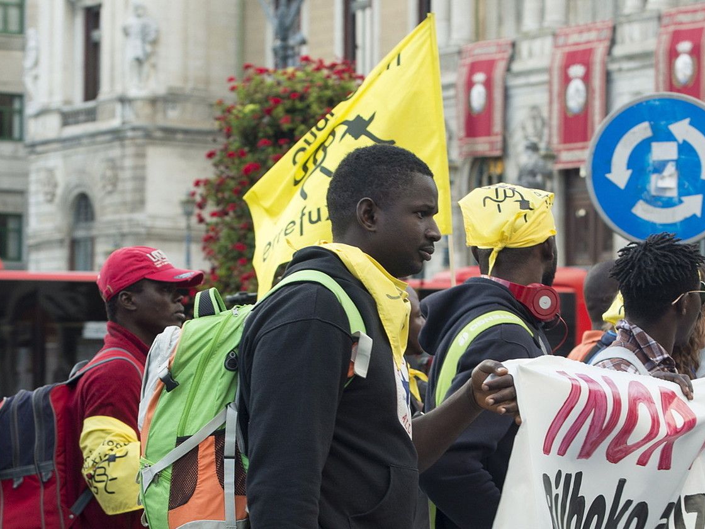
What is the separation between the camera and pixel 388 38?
1491 inches

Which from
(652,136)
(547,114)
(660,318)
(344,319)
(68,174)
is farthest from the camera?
(68,174)

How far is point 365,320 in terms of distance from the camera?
3.54 meters

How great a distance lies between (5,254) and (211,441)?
4680 cm

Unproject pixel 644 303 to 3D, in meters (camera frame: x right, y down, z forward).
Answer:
(0.78, 0.11, 4.21)

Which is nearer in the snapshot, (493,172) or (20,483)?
(20,483)

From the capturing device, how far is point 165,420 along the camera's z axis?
3735 millimetres

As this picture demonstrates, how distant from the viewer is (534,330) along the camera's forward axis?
462 cm

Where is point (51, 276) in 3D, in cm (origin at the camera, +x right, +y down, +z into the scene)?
(-379, 15, 1977)

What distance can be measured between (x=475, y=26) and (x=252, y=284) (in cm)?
1926

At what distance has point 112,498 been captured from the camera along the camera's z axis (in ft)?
15.3

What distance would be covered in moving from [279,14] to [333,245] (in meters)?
17.1

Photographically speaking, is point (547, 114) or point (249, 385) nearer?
point (249, 385)

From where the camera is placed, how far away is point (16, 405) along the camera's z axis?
4928mm

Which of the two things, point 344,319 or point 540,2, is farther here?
point 540,2

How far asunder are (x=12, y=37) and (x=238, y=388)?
48.5 meters

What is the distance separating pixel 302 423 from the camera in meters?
3.33

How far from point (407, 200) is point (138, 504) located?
149 centimetres

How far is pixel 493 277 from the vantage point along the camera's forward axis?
4.76 meters

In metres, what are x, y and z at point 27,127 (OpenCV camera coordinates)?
(-9.67, -4.07, 46.61)

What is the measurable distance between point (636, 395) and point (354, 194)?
892 mm

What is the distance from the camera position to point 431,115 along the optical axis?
7.58 meters

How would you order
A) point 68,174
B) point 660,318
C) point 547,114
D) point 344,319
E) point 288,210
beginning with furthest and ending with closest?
point 68,174 → point 547,114 → point 288,210 → point 660,318 → point 344,319
